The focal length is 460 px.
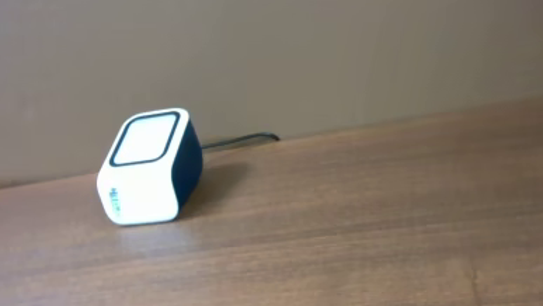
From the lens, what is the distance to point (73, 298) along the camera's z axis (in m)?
0.433

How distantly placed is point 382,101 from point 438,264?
298mm

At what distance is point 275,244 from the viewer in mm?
420

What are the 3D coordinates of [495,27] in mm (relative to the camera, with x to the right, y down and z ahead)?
(270, -152, 525)

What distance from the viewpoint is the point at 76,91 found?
656 millimetres

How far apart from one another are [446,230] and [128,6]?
0.459m

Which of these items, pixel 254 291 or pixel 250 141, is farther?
pixel 250 141

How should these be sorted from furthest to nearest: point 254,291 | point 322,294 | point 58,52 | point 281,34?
point 58,52
point 281,34
point 254,291
point 322,294

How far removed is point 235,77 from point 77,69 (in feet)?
0.680

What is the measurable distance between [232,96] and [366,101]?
0.178 m

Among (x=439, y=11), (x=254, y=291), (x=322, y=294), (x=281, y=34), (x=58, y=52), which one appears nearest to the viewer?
(x=322, y=294)

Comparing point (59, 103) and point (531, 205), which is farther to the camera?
point (59, 103)

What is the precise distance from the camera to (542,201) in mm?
367

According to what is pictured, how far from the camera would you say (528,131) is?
0.484 m

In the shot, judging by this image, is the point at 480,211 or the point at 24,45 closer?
the point at 480,211

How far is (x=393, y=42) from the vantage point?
55.5 cm

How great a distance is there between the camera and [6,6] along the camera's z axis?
617 mm

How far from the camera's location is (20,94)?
671 mm

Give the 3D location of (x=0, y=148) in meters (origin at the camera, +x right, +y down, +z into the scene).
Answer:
(-0.389, -0.005, 0.718)

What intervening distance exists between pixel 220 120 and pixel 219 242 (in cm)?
23.2

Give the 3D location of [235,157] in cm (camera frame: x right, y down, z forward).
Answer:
(-4.6, 0.8, 62.3)

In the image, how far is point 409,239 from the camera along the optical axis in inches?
14.67

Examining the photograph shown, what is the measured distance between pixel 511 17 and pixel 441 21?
8.3 cm
